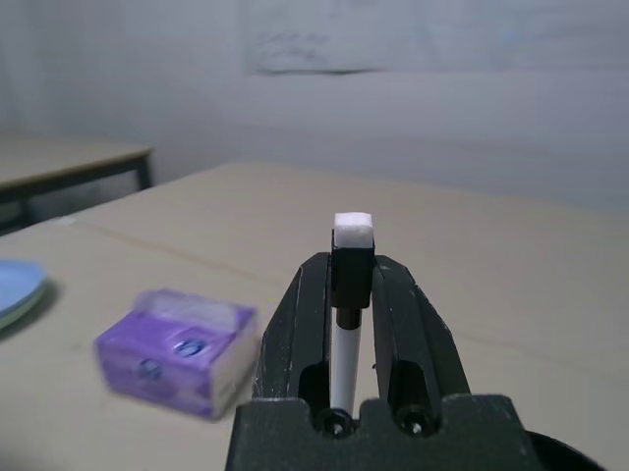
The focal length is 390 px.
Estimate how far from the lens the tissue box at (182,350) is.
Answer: From the viewpoint of this photo, the tissue box at (182,350) is 0.332m away.
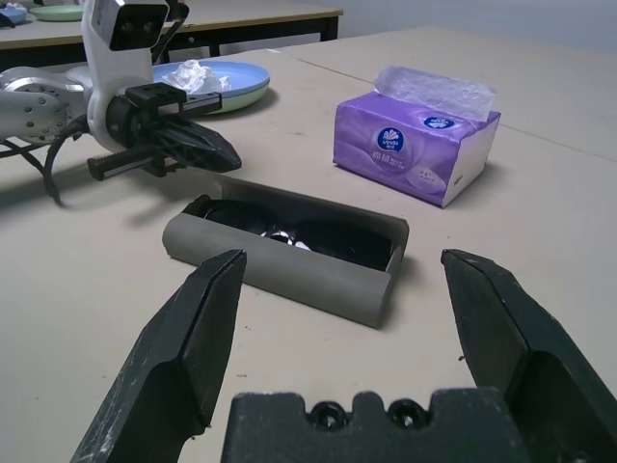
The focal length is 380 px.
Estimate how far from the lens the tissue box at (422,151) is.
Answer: From the viewpoint of this photo, the tissue box at (422,151) is 0.311m away.
